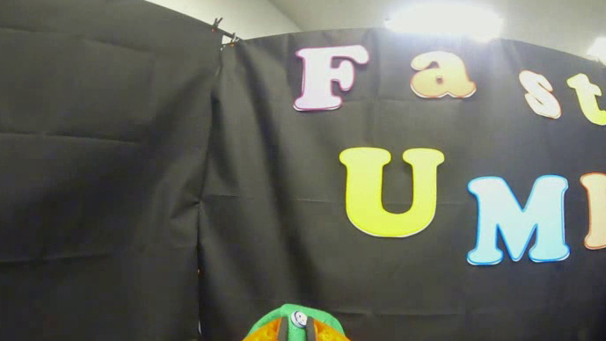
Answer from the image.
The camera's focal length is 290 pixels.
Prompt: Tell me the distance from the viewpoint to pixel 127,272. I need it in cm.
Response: 66.6

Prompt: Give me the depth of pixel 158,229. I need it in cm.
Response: 78.1

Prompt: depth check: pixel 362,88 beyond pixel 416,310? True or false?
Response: True

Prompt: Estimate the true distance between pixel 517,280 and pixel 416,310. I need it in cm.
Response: 34.4

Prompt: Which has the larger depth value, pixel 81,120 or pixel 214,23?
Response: pixel 214,23

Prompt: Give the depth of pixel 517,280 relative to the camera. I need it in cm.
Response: 63.0

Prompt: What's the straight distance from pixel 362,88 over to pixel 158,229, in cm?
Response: 85.6

